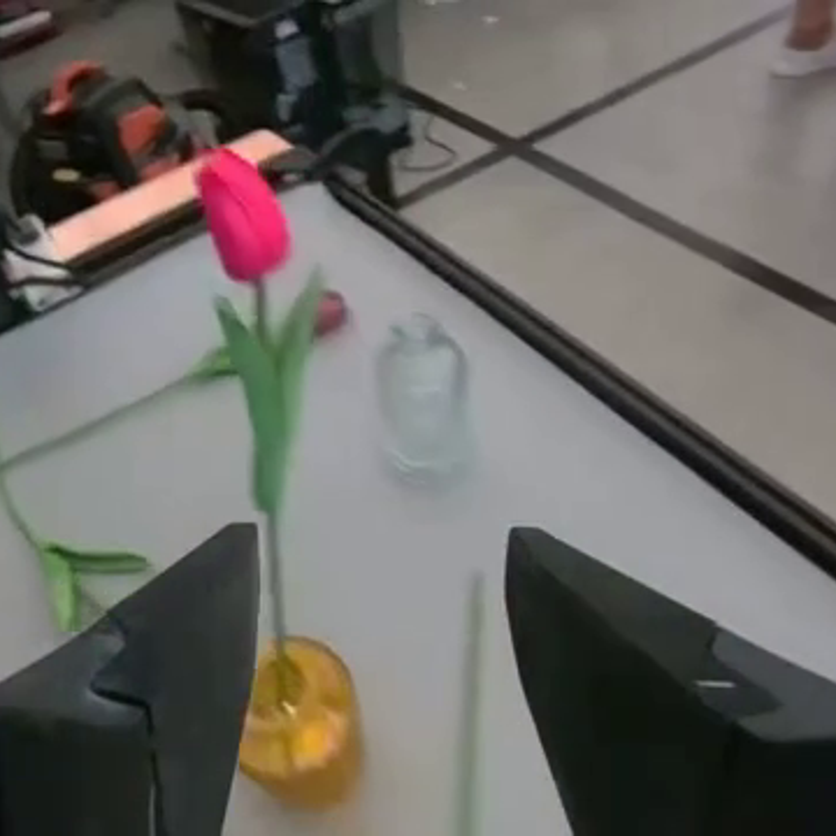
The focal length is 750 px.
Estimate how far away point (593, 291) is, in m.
1.886
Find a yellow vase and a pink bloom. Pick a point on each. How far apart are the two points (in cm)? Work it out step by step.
Yellow vase: pixel (300, 734), depth ≈ 34.7 cm
Pink bloom: pixel (244, 210), depth ≈ 25.3 cm
Difference across the image ≈ 21.7 cm
Depth difference = 34.7 − 25.3 = 9.4 cm
Distance = √(difference across the image² + depth difference²) = √(21.7² + 9.4²) = 23.6 cm
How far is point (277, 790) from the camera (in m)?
0.372
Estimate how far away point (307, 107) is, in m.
2.332
